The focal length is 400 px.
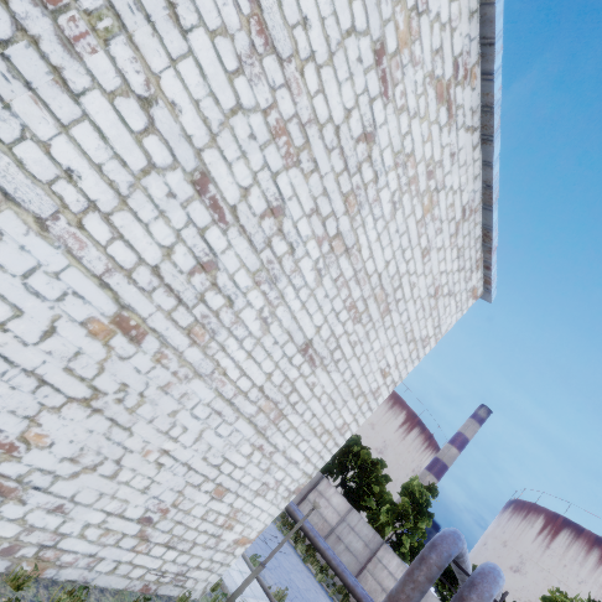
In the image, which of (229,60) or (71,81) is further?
(229,60)

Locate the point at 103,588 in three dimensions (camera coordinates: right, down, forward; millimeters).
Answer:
(-3393, 5005, 6964)

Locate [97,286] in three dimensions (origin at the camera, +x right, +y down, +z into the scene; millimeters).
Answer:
(-2345, -152, 4823)

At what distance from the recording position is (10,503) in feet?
17.4

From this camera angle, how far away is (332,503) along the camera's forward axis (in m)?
25.9

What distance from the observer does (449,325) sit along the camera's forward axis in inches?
441

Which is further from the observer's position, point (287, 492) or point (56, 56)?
point (287, 492)

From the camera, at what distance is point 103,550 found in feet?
21.8

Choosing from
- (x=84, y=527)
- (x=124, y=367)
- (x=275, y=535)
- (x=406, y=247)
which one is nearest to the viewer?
(x=124, y=367)

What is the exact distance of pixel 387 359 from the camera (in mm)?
9798

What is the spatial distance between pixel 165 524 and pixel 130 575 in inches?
44.0

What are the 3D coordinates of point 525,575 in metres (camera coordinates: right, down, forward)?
(41.74, 50.88, 68.41)

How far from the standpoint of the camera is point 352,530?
24413mm

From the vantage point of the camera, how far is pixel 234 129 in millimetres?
5019

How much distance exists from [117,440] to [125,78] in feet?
15.3

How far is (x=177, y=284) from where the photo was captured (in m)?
5.43

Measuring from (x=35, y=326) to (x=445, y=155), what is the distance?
731cm

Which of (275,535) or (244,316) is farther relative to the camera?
(275,535)

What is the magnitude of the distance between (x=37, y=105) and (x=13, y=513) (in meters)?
4.98

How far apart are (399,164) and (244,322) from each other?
3.91m

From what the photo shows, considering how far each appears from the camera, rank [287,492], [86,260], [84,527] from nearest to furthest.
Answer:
1. [86,260]
2. [84,527]
3. [287,492]

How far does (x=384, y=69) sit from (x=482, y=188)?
14.5 ft

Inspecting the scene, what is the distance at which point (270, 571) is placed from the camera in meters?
15.0
